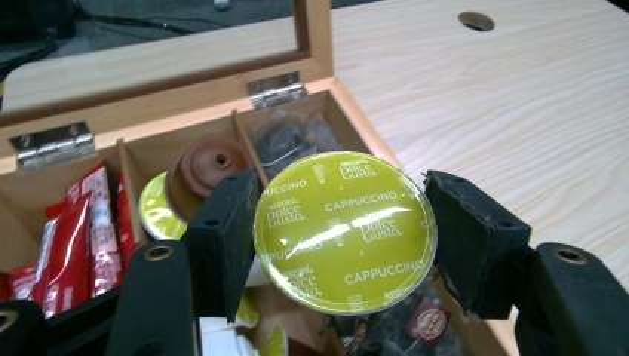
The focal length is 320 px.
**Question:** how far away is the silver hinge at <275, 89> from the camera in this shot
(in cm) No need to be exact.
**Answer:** About 23 centimeters

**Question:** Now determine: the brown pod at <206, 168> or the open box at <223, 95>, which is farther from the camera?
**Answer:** The open box

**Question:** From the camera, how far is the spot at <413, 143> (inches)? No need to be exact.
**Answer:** About 12 inches

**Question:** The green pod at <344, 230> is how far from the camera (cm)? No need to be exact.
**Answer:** About 9 centimeters

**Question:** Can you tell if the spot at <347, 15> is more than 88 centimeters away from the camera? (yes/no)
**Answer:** No

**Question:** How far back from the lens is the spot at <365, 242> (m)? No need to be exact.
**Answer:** About 0.08 meters

